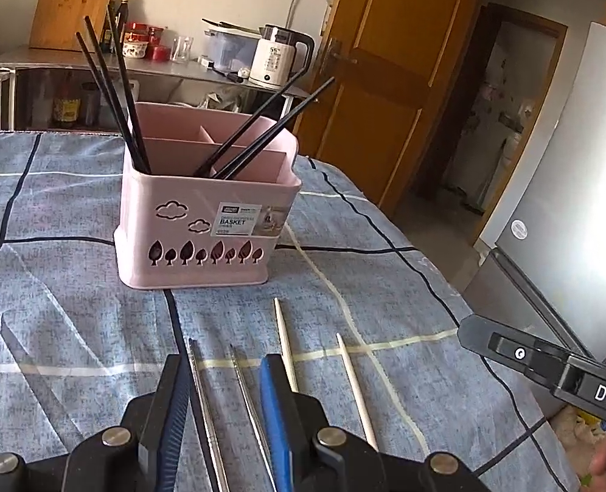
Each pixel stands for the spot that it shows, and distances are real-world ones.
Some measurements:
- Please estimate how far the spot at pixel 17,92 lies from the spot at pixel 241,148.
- 115.6 centimetres
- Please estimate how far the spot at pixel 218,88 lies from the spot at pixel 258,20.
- 40.1 centimetres
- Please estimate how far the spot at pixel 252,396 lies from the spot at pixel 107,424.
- 10.6 centimetres
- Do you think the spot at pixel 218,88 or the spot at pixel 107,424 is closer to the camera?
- The spot at pixel 107,424
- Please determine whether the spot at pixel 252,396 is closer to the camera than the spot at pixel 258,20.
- Yes
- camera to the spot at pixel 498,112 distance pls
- 333.9 centimetres
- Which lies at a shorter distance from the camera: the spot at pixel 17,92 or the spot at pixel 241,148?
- The spot at pixel 241,148
